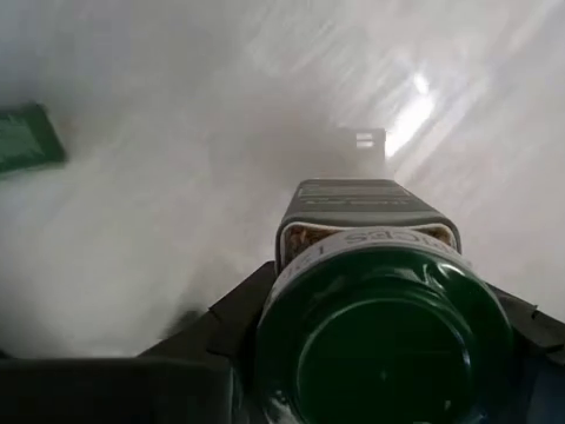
Let me check the distance from pixel (219,92) to the green-lidded jar near (384,342). No need to be exact. Write numbers in words.
Answer: Seventeen centimetres
By how much does the camera's distance to pixel (27,336) exceed its distance to pixel (325,138)? No need to be exact. Write numbers in words.
Answer: Three centimetres
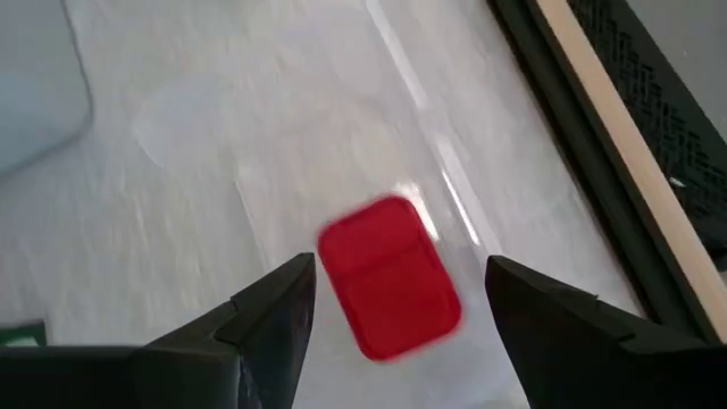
Let me check the distance from the red square paprika tin near (387,276) to pixel (159,106). No need to be exact. Write numbers in words.
Answer: Twenty-six centimetres
By how much does the camera's distance to pixel (128,282) exceed its distance to the red square paprika tin near (387,276)? No need to be exact. Write numbers in words.
Answer: Thirteen centimetres
